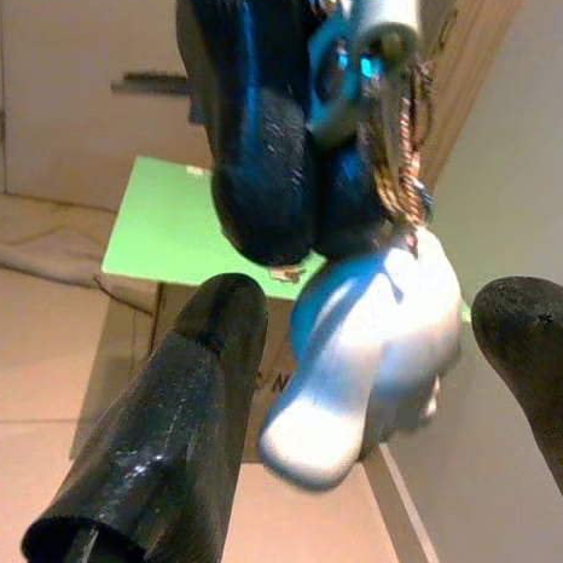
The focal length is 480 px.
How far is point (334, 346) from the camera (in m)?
0.083
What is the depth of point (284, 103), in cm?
8.1
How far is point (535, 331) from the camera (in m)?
0.081
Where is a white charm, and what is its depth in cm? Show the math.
Position in the image: (365, 347)
Edge pixels: (337, 484), (399, 242)
Size in pixels = √((399 − 337)² + (484 − 242)²) = 250 px
Physical size ≈ 4.4 cm
Distance from the camera = focal length × physical size ÷ size in pixels = 480 × 4.4 ÷ 250 = 8.4 cm
